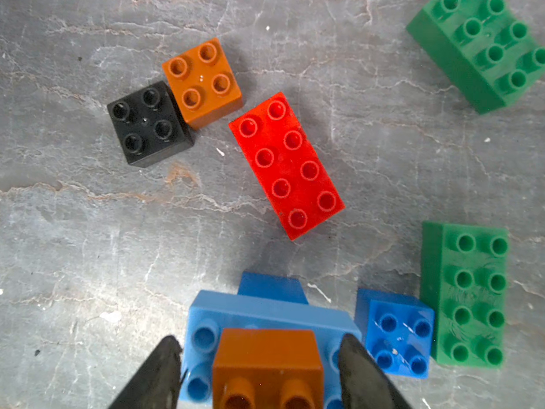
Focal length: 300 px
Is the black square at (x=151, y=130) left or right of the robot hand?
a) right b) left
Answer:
b
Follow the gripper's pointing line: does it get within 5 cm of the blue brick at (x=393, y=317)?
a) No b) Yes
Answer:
a
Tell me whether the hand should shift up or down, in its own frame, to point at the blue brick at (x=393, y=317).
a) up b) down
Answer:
b
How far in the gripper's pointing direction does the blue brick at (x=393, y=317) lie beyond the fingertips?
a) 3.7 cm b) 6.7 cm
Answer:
a
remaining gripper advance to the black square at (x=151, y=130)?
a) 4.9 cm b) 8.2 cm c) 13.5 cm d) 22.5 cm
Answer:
b
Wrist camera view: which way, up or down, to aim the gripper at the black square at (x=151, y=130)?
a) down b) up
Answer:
b
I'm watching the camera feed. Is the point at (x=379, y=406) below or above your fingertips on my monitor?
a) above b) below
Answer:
b
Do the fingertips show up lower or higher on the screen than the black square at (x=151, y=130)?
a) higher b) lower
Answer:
b
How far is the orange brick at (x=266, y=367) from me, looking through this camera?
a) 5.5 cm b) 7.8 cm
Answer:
b
